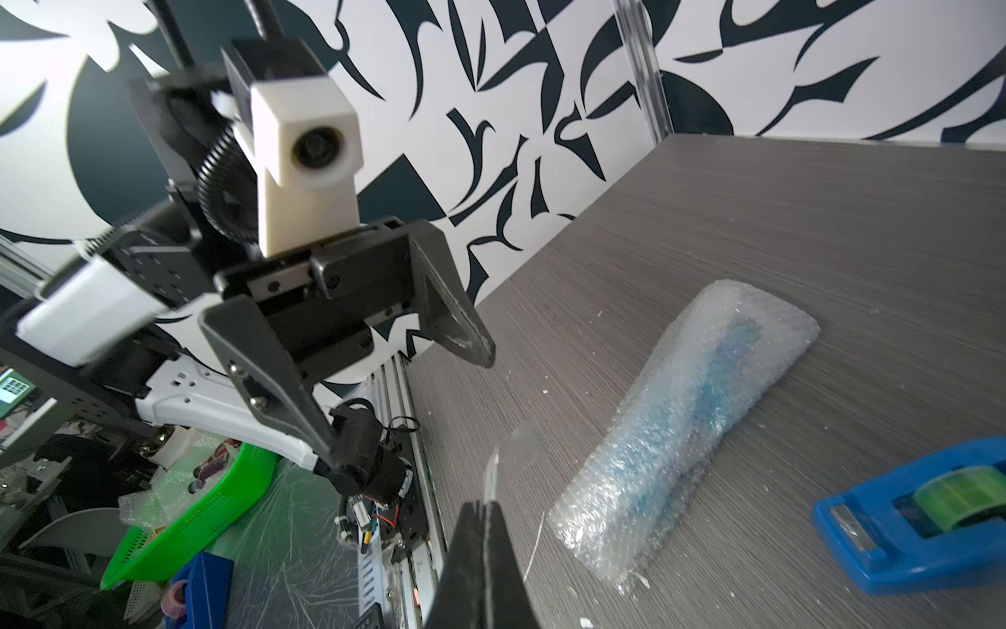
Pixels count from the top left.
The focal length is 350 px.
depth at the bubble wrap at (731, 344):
12.9 inches
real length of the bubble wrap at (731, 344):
11.6 inches
